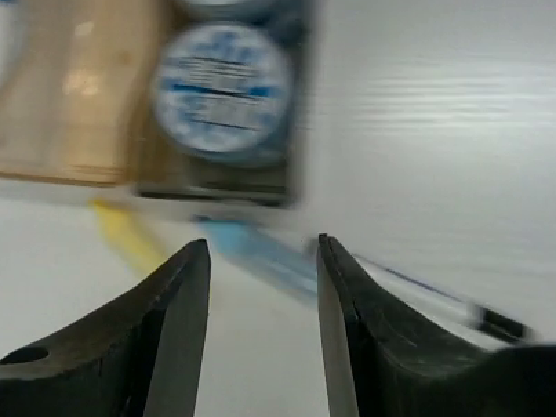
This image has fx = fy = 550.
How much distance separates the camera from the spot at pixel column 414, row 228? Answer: 11.7 inches
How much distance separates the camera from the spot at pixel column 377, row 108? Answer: 11.9 inches
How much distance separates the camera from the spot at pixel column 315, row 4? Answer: 12.1 inches
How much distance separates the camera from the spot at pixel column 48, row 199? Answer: 13.3 inches
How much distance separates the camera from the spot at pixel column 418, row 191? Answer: 11.7 inches
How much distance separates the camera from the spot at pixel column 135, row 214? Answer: 12.8 inches
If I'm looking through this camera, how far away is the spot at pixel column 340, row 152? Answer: 12.0 inches
